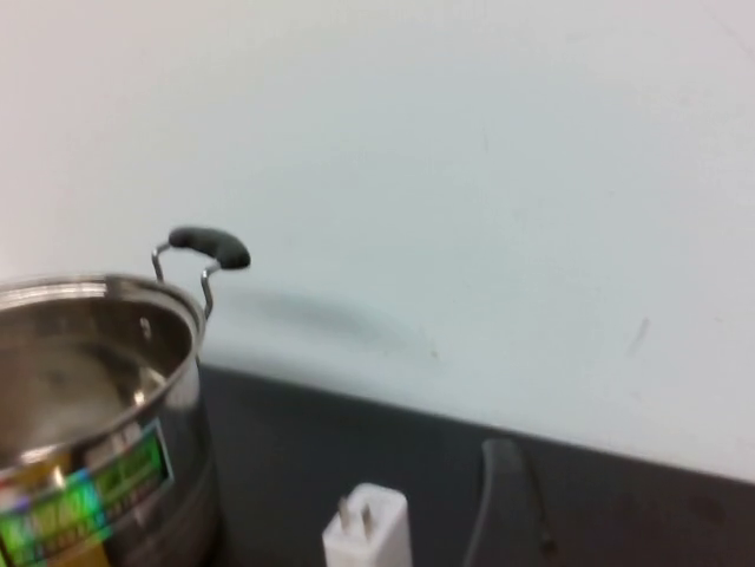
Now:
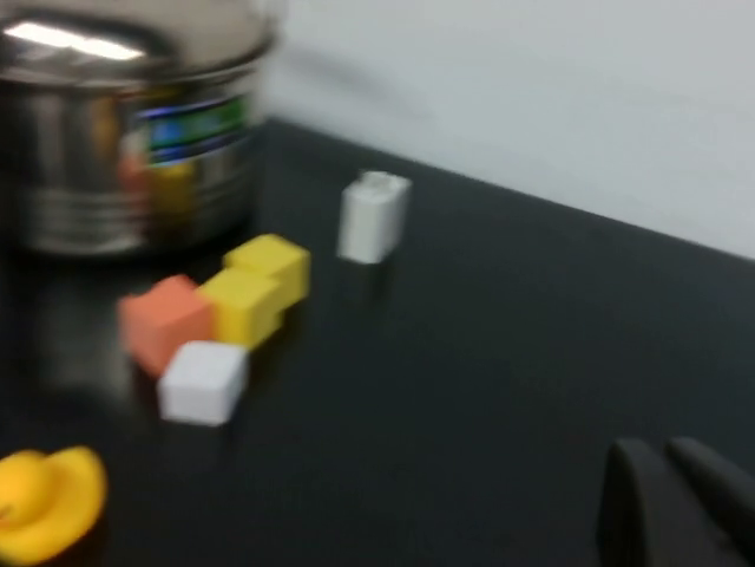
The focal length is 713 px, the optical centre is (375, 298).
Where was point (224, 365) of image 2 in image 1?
out of view
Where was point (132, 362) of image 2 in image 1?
out of view
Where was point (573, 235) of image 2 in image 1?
[679, 521]
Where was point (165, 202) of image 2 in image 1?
out of view
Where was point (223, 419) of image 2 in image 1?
out of view
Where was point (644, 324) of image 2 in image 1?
out of view
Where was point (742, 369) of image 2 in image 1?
out of view
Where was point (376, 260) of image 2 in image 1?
out of view
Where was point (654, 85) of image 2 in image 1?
[750, 306]
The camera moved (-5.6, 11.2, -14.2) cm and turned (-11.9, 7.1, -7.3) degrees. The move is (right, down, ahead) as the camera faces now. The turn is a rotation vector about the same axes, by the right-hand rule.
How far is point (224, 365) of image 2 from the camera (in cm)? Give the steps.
Same point in image 1: out of view, so can't triangulate
Depth ≈ 38.7 cm
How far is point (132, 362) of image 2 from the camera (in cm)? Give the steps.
Same point in image 1: out of view, so can't triangulate
Depth ≈ 41.8 cm
